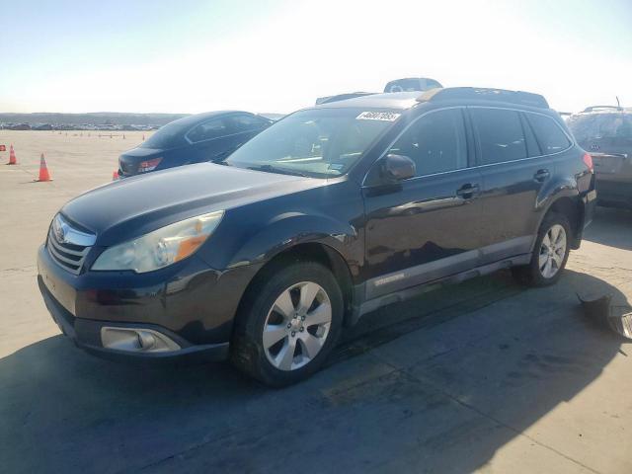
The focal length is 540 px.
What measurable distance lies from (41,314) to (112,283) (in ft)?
6.58

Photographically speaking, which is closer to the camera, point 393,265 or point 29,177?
point 393,265

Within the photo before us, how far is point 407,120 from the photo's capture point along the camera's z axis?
3.96m

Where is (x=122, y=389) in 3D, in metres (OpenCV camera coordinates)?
(-1.18, 0.93, 3.30)

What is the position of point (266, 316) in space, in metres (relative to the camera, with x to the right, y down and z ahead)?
(-0.29, 0.46, 3.13)

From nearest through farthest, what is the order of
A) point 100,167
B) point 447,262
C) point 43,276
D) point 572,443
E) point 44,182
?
1. point 572,443
2. point 43,276
3. point 447,262
4. point 44,182
5. point 100,167

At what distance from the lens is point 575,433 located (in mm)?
2949

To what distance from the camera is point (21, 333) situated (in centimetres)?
404

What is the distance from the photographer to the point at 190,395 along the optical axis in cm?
327

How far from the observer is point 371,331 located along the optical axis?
4227 millimetres

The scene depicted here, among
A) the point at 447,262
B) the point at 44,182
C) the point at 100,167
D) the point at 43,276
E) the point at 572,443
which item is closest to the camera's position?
the point at 572,443

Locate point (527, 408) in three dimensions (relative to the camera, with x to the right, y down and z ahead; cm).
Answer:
(124, 101, 318)

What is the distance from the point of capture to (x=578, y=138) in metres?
8.93

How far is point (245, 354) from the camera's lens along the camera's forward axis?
3113 millimetres

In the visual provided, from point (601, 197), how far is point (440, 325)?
526 centimetres

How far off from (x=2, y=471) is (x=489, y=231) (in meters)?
3.70

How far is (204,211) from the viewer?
3039mm

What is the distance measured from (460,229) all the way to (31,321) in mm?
3447

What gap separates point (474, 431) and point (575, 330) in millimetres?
1861

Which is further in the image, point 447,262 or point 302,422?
point 447,262

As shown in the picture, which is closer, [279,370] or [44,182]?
[279,370]

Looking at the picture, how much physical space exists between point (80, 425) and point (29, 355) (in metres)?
1.04

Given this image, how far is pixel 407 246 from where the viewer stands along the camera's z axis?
384cm
